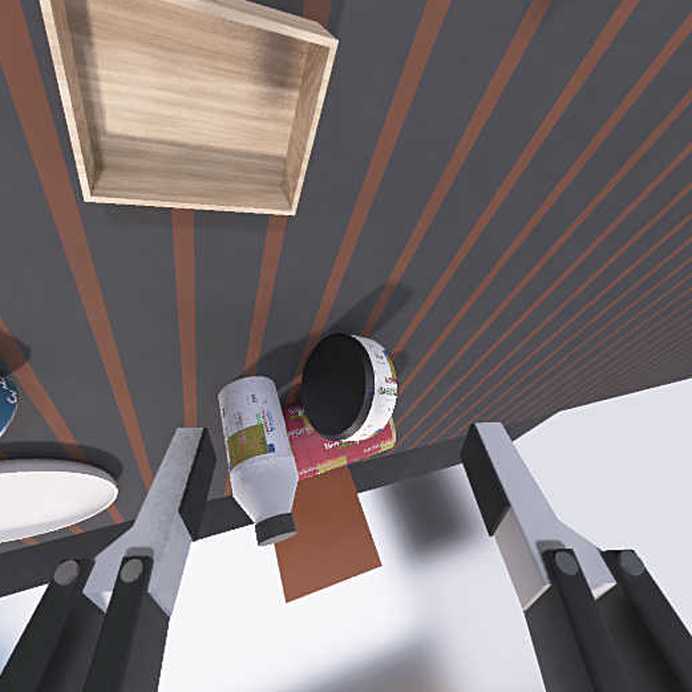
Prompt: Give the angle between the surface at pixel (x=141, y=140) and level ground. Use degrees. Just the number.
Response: 0

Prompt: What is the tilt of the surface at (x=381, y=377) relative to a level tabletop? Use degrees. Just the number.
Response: 66

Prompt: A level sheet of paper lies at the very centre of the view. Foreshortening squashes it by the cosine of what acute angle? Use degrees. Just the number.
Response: 59

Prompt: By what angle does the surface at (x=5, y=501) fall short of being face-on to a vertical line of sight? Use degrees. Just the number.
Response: 0

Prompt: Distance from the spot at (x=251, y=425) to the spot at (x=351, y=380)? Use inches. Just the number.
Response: 3.6

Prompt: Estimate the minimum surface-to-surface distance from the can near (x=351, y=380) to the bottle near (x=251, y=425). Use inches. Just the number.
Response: 0.8

